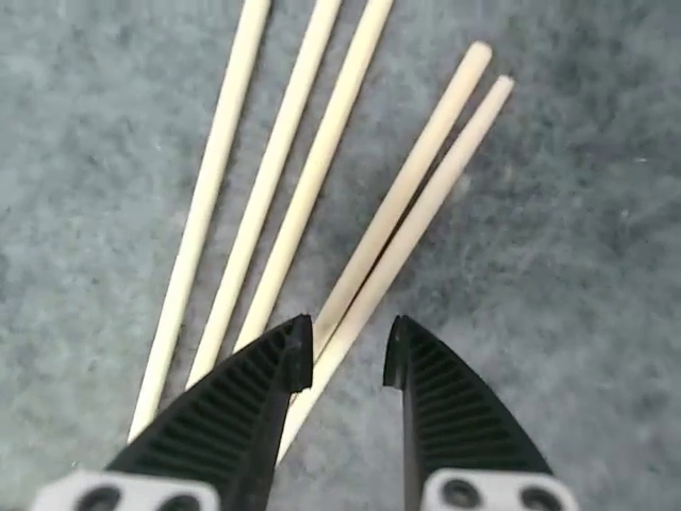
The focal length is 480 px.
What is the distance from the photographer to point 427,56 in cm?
11.9

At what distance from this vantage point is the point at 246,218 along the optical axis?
0.129m

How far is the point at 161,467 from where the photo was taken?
0.079 meters

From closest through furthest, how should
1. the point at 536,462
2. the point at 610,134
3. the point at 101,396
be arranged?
the point at 536,462 → the point at 610,134 → the point at 101,396

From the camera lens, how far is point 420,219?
0.407 ft

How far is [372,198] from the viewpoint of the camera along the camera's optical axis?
0.127 metres

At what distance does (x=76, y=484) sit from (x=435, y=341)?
0.076 meters

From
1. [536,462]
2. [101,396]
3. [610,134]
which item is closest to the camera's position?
[536,462]

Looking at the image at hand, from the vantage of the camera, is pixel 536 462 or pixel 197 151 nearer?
pixel 536 462

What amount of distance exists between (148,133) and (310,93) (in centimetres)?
4.6

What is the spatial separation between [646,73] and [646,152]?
0.061 ft

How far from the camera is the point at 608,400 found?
0.431 feet

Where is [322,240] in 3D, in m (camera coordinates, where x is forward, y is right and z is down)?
(0.131, -0.008, -0.004)

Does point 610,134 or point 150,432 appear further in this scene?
point 610,134

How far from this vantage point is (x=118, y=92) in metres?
0.129

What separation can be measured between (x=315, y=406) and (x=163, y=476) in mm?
67

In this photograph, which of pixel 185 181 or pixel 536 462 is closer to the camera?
pixel 536 462

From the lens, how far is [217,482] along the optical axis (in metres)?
0.078

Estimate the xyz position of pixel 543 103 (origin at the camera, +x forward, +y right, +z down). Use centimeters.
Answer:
(11.9, 4.7, -3.8)

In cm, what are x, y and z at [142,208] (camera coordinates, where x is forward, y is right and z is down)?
(13.5, -5.8, -1.3)

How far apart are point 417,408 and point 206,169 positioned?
0.265ft

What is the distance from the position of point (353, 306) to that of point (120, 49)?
92 millimetres

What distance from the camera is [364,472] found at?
143 mm
